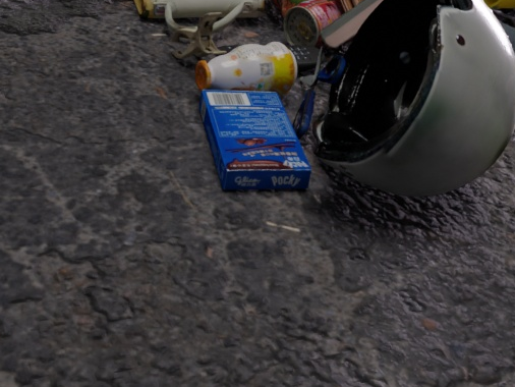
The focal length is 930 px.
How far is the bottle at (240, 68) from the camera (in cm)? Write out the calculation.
Endpoints: (196, 63), (298, 69)
True size: about 11.3 cm
Size in the image = sqrt((298 - 196)^2 + (69 - 63)^2) = 102 px
Distance = focal length * true size / size in the image = 930 * 11.3 / 102 = 103.0 cm
